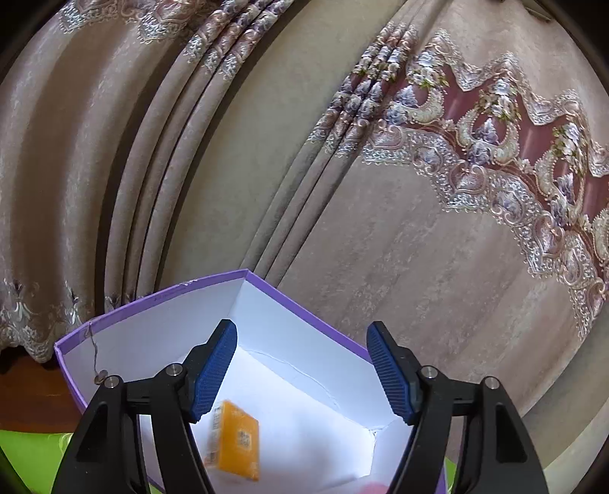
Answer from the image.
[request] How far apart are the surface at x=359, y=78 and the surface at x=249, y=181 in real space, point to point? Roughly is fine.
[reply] 0.47 m
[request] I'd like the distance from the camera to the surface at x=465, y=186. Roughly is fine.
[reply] 0.42 m
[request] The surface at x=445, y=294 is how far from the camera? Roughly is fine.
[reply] 0.47 m
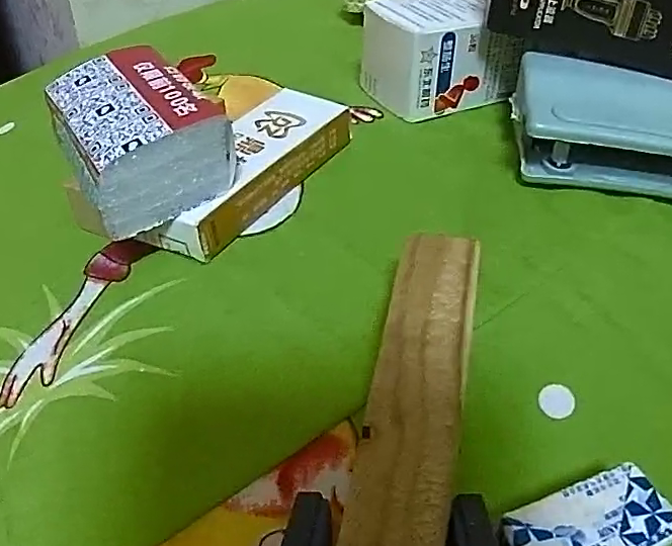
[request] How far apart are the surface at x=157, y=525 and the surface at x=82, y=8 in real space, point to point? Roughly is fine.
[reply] 0.30 m
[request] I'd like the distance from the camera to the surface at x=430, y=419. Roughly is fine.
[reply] 0.13 m
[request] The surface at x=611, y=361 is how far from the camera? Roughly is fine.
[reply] 0.16 m
